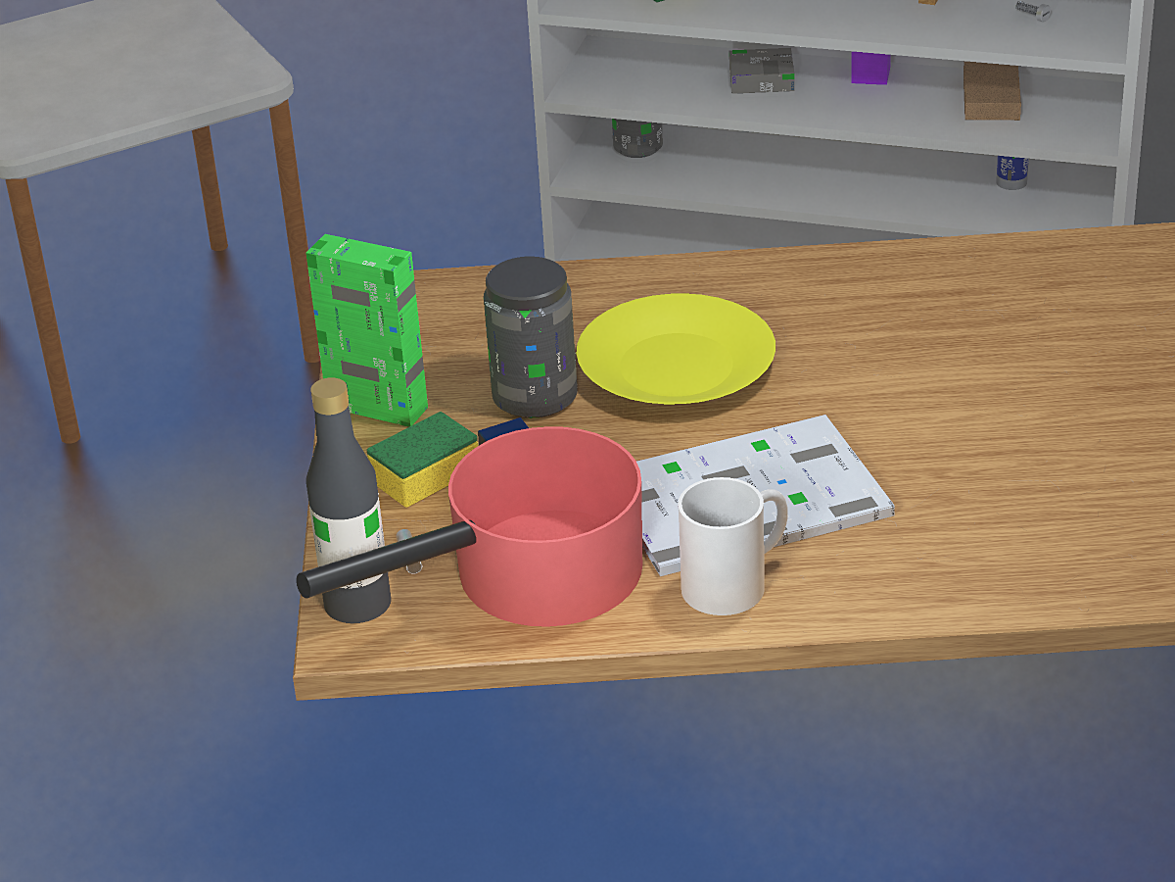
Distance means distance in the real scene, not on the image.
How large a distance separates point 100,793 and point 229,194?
55.83 inches

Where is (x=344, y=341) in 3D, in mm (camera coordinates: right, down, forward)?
(-235, -96, 2375)

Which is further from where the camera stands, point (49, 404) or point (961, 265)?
point (49, 404)

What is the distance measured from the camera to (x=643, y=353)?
248.0 cm

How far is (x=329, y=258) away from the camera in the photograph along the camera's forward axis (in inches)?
91.42

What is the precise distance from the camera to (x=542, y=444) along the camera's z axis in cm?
223.4

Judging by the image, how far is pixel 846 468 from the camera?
2292 mm

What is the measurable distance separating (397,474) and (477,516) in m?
0.095

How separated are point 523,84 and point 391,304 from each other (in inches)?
82.07

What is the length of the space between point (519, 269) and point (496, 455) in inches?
8.86

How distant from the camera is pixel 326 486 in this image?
2081 millimetres

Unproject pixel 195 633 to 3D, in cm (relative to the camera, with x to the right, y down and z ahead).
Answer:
(-50.4, 24.7, 315.9)

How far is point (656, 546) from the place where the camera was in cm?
221.2

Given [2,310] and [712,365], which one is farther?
[2,310]

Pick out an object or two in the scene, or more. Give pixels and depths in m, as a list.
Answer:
- plate [676, 348]: 2.484 m
- jar [530, 337]: 2.342 m

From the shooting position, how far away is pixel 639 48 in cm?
352.0

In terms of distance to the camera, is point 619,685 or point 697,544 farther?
point 619,685

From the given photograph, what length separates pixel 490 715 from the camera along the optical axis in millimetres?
3003
